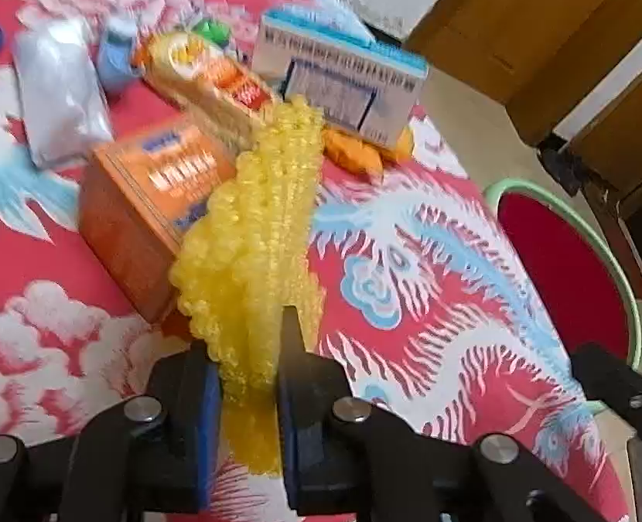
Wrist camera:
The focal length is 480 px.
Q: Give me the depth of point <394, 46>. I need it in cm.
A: about 162.9 cm
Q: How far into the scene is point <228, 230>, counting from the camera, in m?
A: about 0.108 m
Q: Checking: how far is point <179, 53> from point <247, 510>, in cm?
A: about 19.9 cm
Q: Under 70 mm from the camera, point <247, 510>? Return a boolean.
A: false
